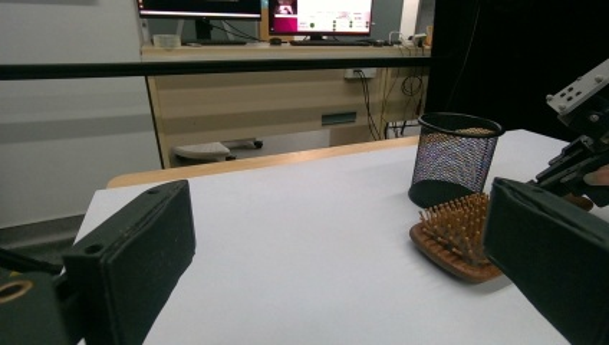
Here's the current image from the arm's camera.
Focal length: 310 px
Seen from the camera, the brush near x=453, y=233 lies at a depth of 0.267 metres.
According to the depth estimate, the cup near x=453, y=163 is 0.329 metres from the camera.
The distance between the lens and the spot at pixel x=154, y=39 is 1.243 metres.
